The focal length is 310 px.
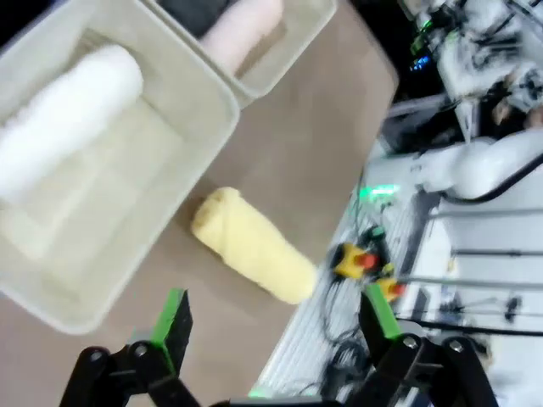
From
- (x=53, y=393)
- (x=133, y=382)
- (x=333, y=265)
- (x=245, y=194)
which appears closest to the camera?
(x=133, y=382)

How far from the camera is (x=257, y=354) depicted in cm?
47.9

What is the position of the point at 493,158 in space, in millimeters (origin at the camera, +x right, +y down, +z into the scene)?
(525, -118, 589)

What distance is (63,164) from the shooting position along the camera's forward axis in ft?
1.02

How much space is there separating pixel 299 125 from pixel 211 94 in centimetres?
26.2

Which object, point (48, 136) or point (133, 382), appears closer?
point (133, 382)

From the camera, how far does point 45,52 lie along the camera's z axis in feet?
0.75

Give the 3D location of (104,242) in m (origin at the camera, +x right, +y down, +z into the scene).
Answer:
(-0.204, 0.042, 0.340)

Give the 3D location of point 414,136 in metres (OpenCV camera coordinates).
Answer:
(1.173, -0.584, 2.295)

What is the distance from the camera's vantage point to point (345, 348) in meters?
0.84

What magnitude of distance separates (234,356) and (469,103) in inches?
79.30

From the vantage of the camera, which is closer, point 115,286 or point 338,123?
point 115,286

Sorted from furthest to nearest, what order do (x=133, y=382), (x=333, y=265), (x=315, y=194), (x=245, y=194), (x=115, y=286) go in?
(x=333, y=265), (x=315, y=194), (x=245, y=194), (x=115, y=286), (x=133, y=382)

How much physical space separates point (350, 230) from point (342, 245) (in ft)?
0.20

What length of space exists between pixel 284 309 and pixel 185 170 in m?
0.31

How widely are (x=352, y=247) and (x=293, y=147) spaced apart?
14.96 inches

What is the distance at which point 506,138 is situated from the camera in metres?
0.59

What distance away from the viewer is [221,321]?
0.44 meters

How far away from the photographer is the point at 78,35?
0.26 m

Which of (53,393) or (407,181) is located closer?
(53,393)

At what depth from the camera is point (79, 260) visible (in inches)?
12.49

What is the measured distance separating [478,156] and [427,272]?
630 millimetres

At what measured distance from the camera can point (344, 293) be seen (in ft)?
2.78
